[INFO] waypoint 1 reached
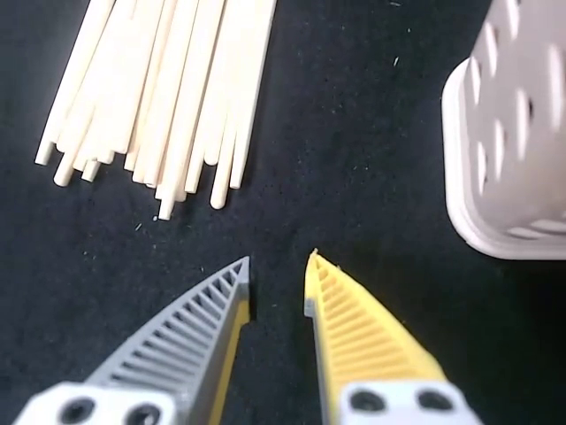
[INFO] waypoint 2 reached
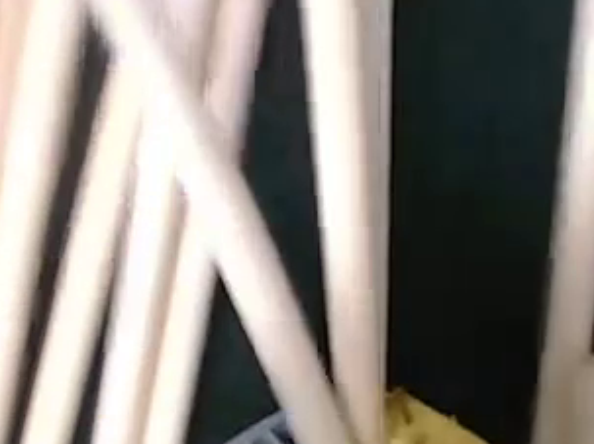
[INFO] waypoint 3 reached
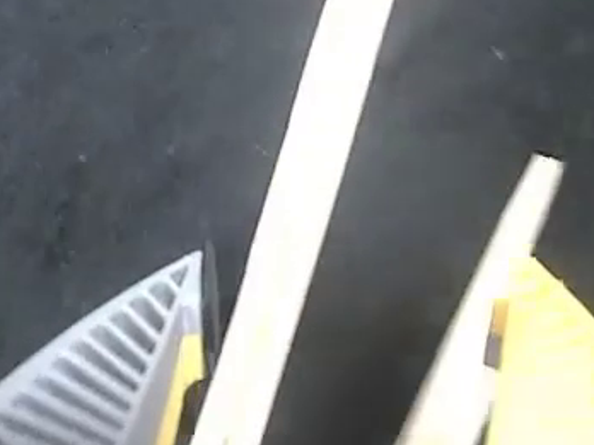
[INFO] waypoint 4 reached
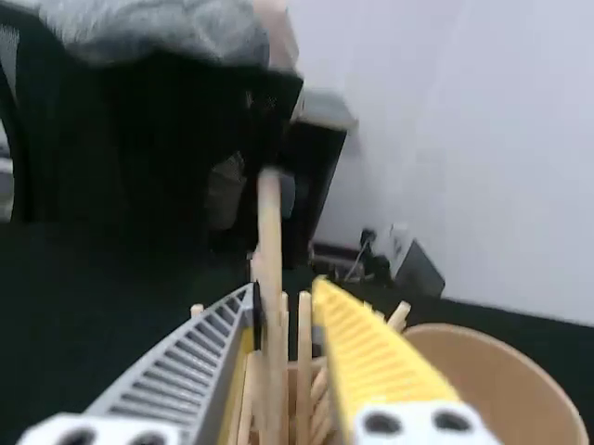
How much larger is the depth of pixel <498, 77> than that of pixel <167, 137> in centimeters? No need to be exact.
61 centimetres.
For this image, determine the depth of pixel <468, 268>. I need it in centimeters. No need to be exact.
118 centimetres.
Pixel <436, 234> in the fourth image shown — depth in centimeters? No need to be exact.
136 centimetres.
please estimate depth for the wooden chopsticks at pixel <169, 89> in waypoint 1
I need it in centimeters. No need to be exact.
17 centimetres.
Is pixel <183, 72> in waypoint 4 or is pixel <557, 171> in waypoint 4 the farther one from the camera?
Pixel <557, 171> in waypoint 4.
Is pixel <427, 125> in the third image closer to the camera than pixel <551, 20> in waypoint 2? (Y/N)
N.
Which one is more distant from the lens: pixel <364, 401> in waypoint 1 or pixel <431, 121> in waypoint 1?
Pixel <431, 121> in waypoint 1.
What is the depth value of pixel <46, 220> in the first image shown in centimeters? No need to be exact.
17 centimetres.
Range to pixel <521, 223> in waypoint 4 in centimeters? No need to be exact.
101 centimetres.
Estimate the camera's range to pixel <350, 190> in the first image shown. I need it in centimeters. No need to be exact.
15 centimetres.
